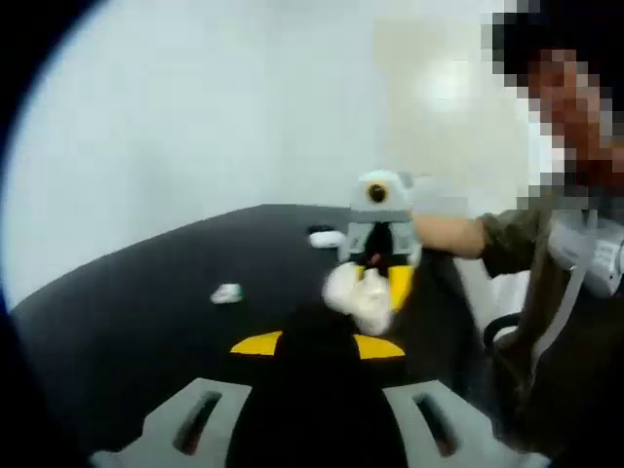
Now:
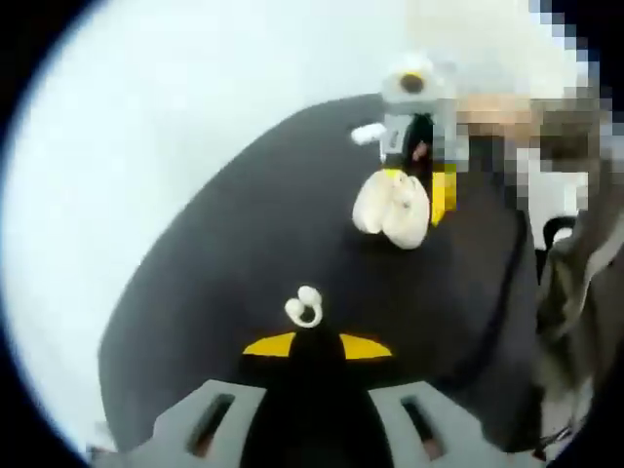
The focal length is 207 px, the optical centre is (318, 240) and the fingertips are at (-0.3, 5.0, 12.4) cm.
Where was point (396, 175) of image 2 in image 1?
[362, 270]
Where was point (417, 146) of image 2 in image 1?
[375, 254]
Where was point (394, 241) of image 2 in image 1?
[359, 326]
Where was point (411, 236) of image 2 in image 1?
[373, 324]
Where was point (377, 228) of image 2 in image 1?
[347, 310]
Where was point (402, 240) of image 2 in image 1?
[367, 326]
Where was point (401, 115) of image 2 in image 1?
[363, 223]
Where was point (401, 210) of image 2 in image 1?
[368, 299]
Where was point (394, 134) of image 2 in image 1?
[354, 239]
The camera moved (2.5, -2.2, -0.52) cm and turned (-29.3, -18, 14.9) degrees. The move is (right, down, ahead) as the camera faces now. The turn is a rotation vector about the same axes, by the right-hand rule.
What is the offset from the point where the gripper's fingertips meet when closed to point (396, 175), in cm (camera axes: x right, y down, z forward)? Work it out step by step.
In image 1: (362, 270)
Lens distortion: too large to triangulate
Depth: about 16.0 cm
Right of the camera: about 6.6 cm
Down from the camera: about -5.5 cm
From the fingertips = (right, down, depth) - fingertips = (6.6, -5.5, 16.0) - (-0.3, 5.0, 12.4) = (6.9, -10.5, 3.6) cm
Between the fingers? no
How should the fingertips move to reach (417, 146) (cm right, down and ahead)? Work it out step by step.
In image 1: (375, 254)
Lens distortion: too large to triangulate
Depth: about 20.2 cm
Right of the camera: about 11.5 cm
Down from the camera: about -10.8 cm
From the fingertips = (right, down, depth) - fingertips = (11.5, -10.8, 20.2) - (-0.3, 5.0, 12.4) = (11.8, -15.8, 7.8) cm
Between the fingers? no
